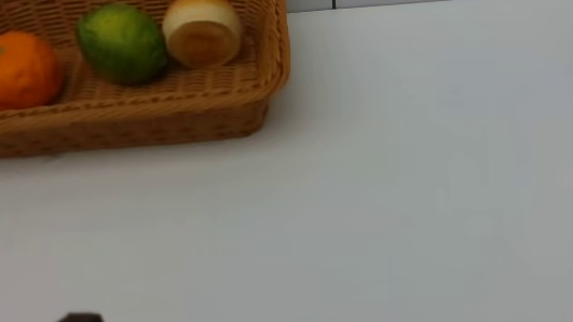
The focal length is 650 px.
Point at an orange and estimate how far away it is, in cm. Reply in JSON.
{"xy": [21, 77], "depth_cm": 55.2}
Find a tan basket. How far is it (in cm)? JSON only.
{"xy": [189, 105], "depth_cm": 48.6}
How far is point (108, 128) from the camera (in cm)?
51.5
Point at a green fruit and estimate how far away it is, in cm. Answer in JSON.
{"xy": [122, 44], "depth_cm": 55.4}
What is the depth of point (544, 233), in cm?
45.8
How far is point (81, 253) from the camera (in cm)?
47.2
